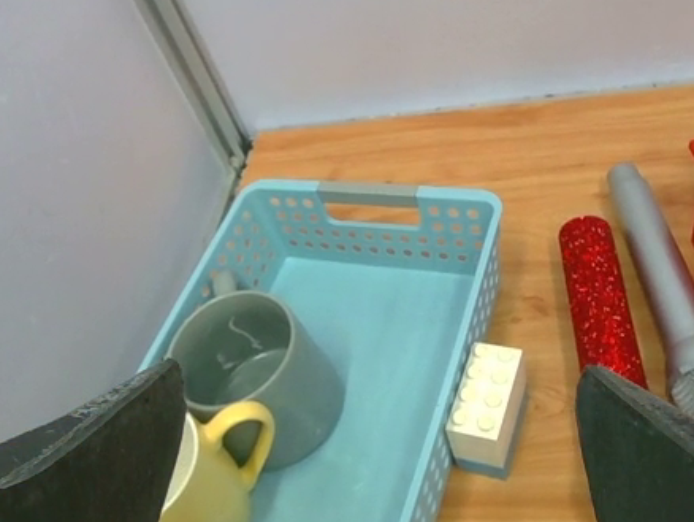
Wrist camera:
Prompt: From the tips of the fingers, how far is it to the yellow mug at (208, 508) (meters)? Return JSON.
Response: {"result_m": 0.288}

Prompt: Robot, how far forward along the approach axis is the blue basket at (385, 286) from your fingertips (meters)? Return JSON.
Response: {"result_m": 0.277}

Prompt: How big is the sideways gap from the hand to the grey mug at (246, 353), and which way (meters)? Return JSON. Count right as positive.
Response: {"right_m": -0.098}

